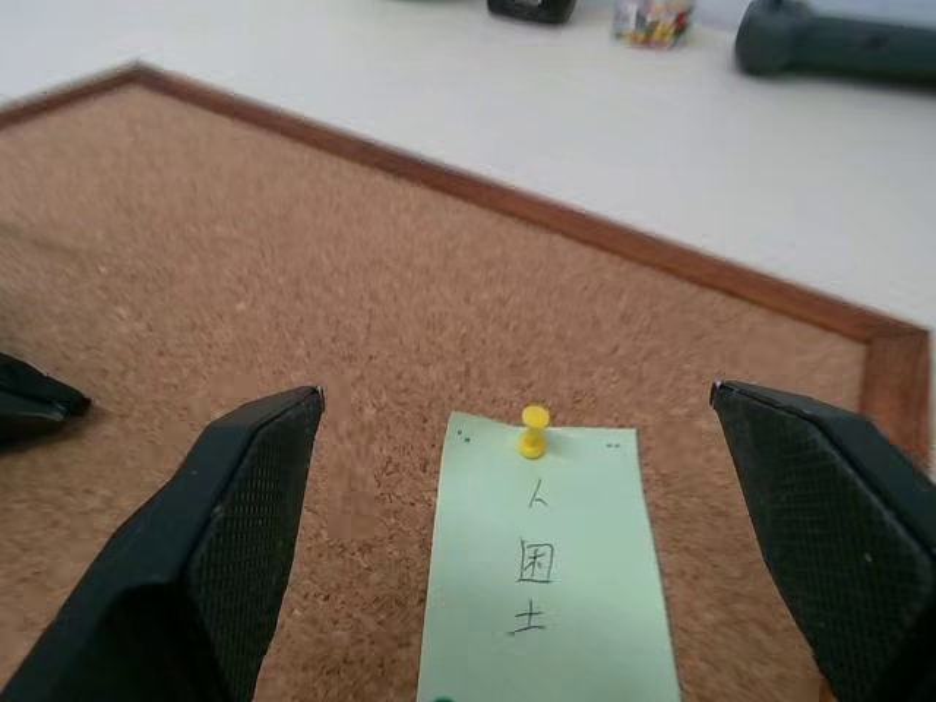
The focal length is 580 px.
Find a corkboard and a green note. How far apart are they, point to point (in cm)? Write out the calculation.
Corkboard: at (263, 293), depth ≈ 18.8 cm
Green note: at (549, 585), depth ≈ 12.4 cm
Difference across the image ≈ 10.9 cm
Depth difference = 18.8 - 12.4 = 6.4 cm
Distance = sqrt(difference across the image^2 + depth difference^2) = sqrt(10.9^2 + 6.4^2) = 12.6 cm
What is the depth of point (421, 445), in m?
0.149
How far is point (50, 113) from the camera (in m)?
0.276
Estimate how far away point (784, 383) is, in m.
0.170
